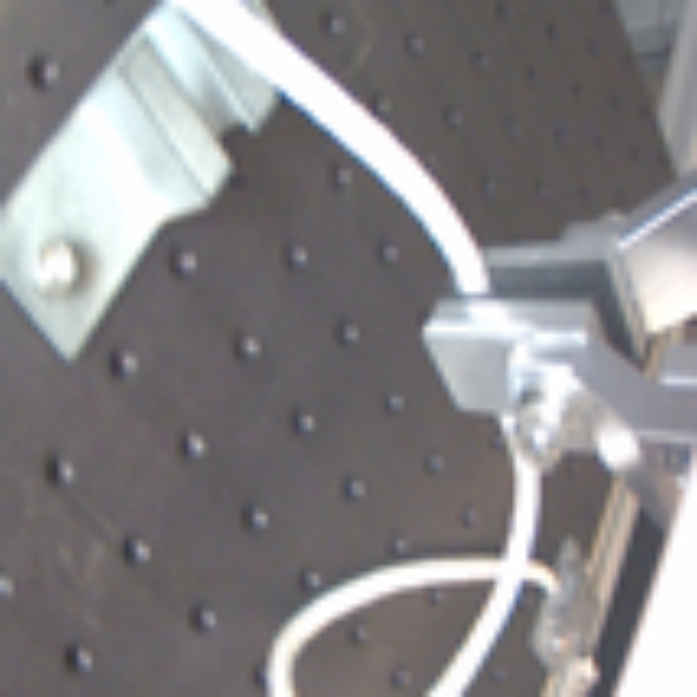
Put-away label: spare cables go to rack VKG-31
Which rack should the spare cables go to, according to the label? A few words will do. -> Rack VKG-31
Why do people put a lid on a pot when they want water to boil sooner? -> A lid traps heat and steam, so the water warms up faster.
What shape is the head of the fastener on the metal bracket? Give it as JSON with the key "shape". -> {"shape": "round"}
Which one's nearer, the spot at column 218, row 674 or the spot at column 55, row 211? -> the spot at column 55, row 211
Please estimate how far the spot at column 504, row 693 lies from the spot at column 218, row 674. -> 13.3cm
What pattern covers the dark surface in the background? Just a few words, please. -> Rows of small dots
the spot located at column 107, row 153 further from lens than the spot at column 504, row 693
(yes/no) -> no
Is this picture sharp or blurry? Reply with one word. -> Blurry
Distance of the spot located at column 107, row 153 relative to the spot at column 87, row 250? -> 1.8cm
